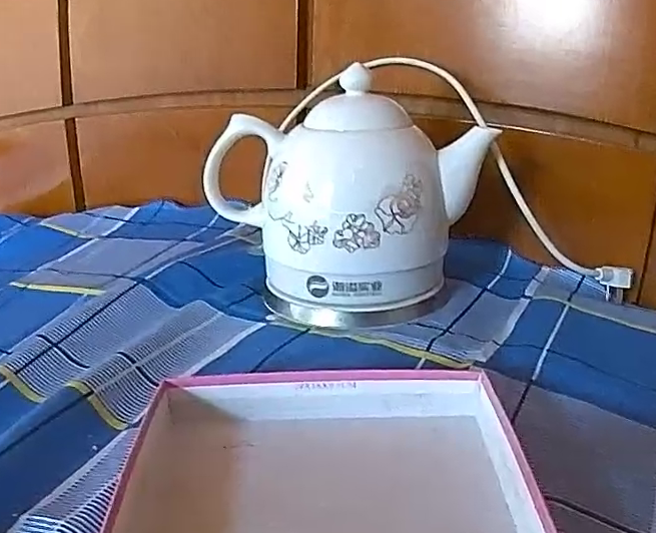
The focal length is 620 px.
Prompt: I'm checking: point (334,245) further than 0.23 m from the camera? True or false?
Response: true

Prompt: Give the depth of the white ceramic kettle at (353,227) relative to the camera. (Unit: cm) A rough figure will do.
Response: roughly 45 cm

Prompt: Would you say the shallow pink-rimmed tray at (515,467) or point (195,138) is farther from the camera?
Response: point (195,138)

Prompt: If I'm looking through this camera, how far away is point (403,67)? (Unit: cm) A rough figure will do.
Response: roughly 61 cm

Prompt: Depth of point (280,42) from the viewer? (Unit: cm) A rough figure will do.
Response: roughly 66 cm

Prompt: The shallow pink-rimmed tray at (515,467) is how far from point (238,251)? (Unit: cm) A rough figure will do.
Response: roughly 40 cm

